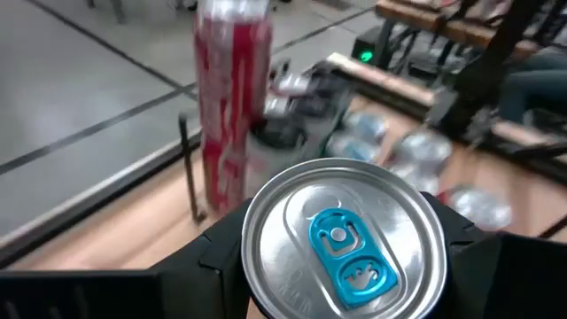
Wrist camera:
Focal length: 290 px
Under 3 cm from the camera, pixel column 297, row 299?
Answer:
no
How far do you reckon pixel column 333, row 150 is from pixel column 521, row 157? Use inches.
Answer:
Close to 21.9 in.
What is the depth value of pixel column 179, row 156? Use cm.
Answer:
Approximately 49.1 cm.
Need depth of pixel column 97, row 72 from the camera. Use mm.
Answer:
Maybe 2263 mm.
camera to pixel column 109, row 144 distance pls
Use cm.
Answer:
I'd estimate 169.8 cm.
